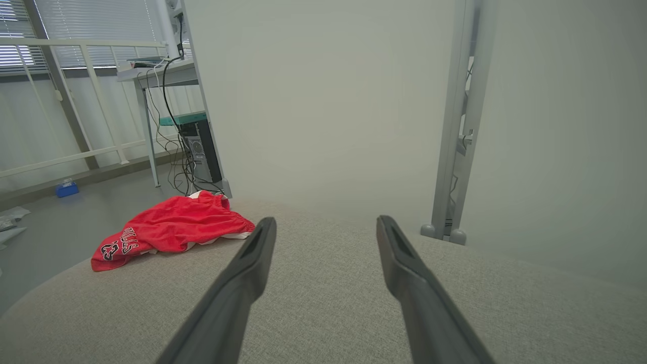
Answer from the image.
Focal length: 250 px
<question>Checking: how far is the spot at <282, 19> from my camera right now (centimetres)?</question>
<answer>About 72.1 cm</answer>
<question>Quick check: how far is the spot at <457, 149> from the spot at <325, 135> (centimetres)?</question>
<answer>About 37.8 cm</answer>
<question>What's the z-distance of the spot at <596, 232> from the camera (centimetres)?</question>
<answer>About 48.4 cm</answer>
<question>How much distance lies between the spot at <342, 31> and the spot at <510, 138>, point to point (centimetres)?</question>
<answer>About 47.4 cm</answer>
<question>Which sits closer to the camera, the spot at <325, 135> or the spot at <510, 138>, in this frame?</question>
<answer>The spot at <510, 138></answer>
